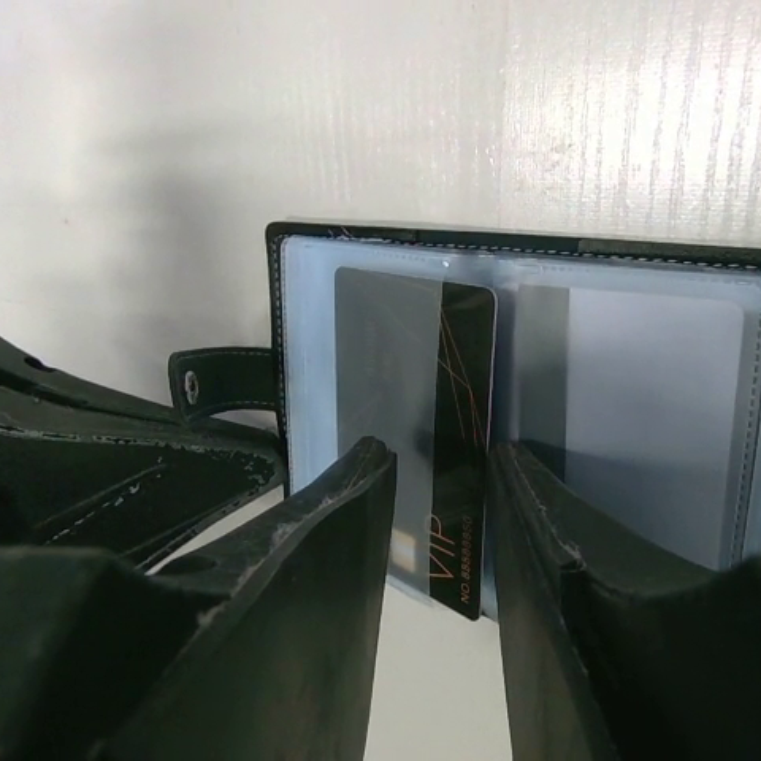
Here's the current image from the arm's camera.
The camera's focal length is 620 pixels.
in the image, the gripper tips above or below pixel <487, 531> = above
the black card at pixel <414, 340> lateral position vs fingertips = 0.7 cm to the left
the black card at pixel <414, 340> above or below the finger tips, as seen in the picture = above
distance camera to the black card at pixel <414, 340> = 15.2 cm
